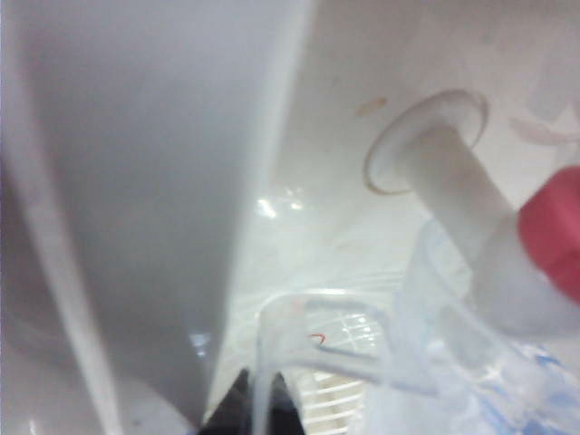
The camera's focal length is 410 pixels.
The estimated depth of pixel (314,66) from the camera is 7.5 centimetres.
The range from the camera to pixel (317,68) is 7.5 centimetres.
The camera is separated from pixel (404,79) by 8.3 centimetres.
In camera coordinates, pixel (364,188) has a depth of 10.6 centimetres.
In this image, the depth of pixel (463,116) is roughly 9.8 centimetres.
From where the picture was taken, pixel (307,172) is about 9.5 centimetres away.
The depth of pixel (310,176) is 9.6 centimetres.
